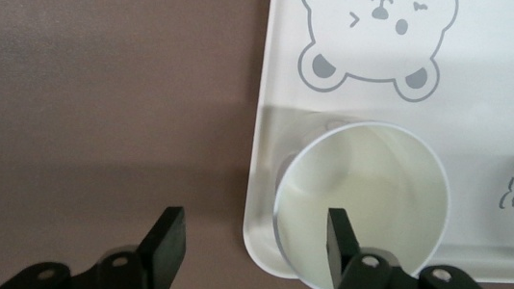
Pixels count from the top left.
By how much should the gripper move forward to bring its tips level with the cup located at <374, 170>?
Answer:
Around 0.056 metres
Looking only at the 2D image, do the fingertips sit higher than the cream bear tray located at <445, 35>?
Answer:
No
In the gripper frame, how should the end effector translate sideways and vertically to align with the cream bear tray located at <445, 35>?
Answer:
Right 0.116 metres, up 0.095 metres
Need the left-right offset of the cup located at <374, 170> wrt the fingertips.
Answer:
Right 0.067 metres
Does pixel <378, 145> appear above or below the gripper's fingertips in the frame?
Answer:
Above
